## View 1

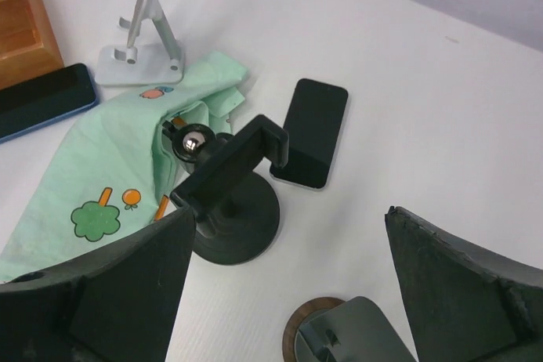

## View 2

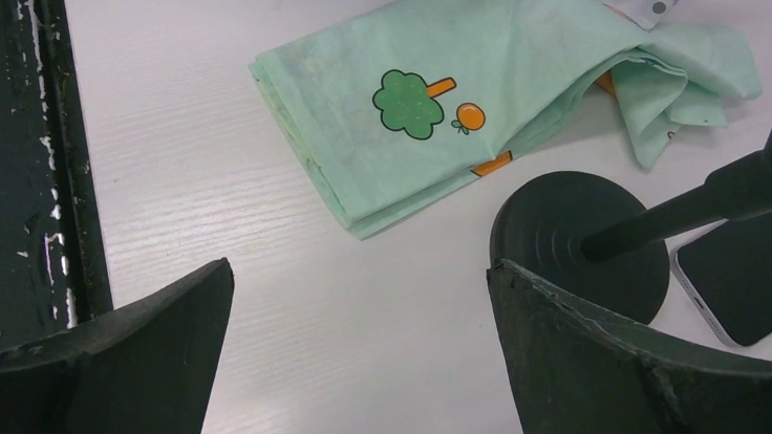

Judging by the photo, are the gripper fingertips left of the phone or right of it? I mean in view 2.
left

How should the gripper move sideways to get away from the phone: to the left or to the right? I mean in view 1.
right

